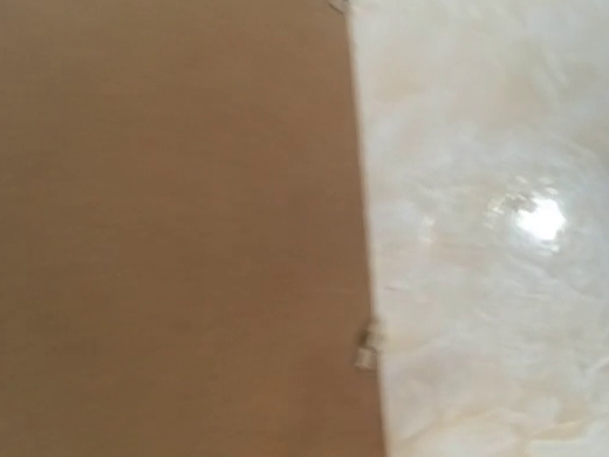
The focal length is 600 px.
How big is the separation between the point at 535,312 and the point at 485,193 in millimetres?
53

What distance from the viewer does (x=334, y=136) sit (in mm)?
268

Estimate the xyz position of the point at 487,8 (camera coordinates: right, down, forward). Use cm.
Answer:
(8.2, -10.0, 25.5)

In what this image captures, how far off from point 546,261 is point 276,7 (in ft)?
0.509

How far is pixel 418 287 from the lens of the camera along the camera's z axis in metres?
0.255

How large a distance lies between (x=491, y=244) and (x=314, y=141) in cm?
8.6

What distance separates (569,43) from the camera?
0.232 metres

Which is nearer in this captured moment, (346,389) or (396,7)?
(346,389)

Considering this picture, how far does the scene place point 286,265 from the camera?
0.744 feet

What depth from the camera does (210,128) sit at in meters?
0.207

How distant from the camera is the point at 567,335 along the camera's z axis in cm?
21.6

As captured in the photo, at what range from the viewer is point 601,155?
21.9 cm

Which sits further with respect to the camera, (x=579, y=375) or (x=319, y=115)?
(x=319, y=115)

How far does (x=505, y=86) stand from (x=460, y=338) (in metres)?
0.109

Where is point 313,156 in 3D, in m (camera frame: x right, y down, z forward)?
(0.004, -0.031, 0.253)

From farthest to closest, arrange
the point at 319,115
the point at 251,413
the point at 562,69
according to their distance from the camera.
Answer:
the point at 319,115
the point at 562,69
the point at 251,413

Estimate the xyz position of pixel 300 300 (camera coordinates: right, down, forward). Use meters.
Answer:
(-0.002, 0.028, 0.230)

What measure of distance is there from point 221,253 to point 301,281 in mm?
43

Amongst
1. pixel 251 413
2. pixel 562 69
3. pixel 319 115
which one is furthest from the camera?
pixel 319 115

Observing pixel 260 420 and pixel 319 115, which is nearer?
pixel 260 420

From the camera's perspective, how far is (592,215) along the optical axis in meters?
0.218

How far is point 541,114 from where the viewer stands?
0.770ft

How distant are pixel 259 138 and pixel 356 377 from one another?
10.7cm
